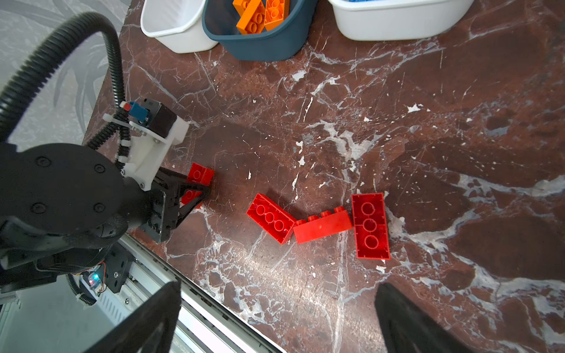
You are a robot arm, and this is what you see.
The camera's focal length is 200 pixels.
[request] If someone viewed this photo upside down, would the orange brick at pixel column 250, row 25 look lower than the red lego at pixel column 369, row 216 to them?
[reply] yes
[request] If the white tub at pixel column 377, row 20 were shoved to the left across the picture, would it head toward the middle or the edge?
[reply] the middle
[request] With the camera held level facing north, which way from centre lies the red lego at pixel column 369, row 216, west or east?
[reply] east
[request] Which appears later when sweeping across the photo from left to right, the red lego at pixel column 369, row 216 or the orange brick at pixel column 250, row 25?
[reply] the red lego
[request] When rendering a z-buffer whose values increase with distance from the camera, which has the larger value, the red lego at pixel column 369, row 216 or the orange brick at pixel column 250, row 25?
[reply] the orange brick
